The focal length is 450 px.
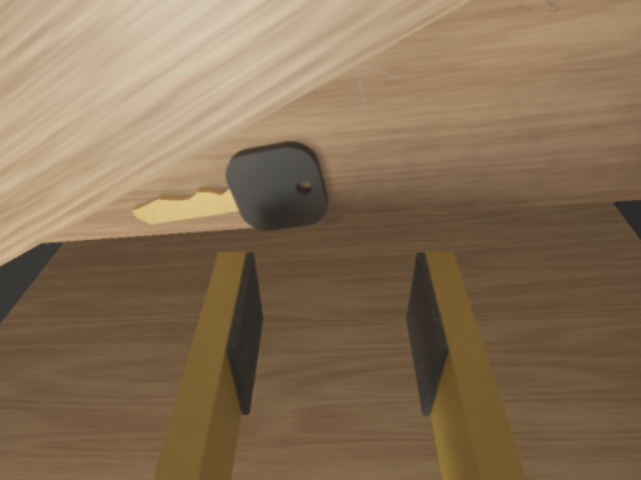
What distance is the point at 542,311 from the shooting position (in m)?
0.52

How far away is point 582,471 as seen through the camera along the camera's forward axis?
382mm

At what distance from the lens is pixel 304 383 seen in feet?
1.60

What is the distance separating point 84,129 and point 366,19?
0.07m

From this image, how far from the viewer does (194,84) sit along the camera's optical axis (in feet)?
0.33

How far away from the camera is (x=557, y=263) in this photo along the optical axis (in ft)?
1.87

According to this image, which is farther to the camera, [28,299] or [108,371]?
[28,299]

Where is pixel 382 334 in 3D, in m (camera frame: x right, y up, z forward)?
(0.072, -0.110, 0.523)

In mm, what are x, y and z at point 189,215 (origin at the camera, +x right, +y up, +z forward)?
(-35, 7, 120)

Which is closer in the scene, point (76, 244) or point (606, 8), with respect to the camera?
point (606, 8)

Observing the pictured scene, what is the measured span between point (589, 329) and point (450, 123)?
0.48 meters

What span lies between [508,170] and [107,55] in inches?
3.75

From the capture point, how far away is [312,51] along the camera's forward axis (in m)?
0.09

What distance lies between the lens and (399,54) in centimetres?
9.3

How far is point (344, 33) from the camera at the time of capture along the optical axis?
0.09 metres

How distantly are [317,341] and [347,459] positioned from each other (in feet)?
0.46

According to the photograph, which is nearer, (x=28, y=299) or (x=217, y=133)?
(x=217, y=133)
